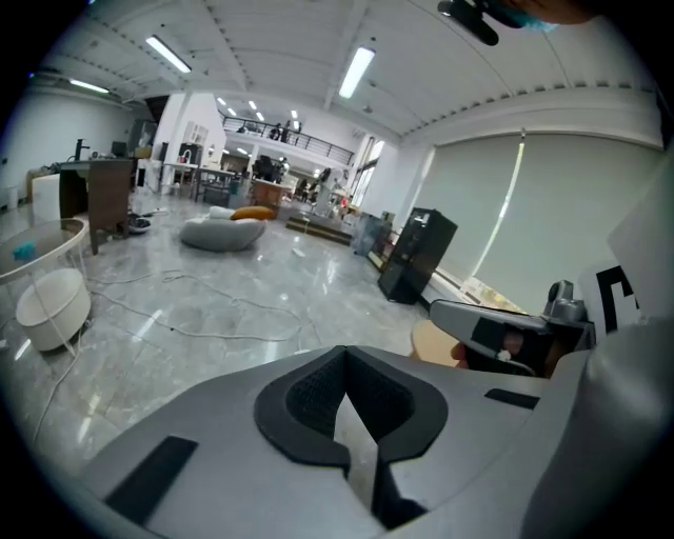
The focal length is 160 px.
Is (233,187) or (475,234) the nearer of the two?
(475,234)

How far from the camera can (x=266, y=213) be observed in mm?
1445

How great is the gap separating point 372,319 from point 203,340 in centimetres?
113.5

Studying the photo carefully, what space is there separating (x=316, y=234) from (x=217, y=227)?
2.19 m

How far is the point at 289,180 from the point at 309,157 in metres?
3.46

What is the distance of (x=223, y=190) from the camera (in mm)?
2884

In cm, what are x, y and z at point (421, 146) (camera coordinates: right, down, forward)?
(156.1, -237.0, 248.4)

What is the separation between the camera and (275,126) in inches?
237.38

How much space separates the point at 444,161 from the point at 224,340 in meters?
3.49

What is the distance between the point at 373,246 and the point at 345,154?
6991 mm

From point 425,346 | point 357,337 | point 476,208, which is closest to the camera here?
point 425,346

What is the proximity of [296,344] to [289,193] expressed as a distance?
5.47m

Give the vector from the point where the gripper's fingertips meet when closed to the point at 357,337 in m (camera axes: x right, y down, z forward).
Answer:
(0.097, 0.413, 0.904)

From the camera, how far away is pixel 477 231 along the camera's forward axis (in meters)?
1.52

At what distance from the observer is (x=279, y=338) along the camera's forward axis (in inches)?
31.13

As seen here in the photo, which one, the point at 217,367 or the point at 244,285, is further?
the point at 244,285

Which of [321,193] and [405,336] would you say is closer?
[405,336]

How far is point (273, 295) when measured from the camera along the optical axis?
1097 mm

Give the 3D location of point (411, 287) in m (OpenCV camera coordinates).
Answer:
(0.753, 0.219, 1.645)

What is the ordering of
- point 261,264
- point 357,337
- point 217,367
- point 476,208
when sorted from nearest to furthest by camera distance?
point 217,367 → point 357,337 → point 261,264 → point 476,208

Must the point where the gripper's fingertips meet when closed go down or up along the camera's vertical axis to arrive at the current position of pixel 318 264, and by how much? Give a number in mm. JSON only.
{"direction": "up", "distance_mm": 90}

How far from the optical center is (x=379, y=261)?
2576 mm

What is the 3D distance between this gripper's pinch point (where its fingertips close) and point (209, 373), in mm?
753

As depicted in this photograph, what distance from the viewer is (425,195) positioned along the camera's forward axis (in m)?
2.49

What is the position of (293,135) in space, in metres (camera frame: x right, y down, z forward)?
(-2.420, -6.632, 6.434)

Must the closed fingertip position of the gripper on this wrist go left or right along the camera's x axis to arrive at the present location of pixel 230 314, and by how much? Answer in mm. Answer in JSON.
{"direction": "left", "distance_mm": 647}

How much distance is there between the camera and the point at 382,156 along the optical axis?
4.11m
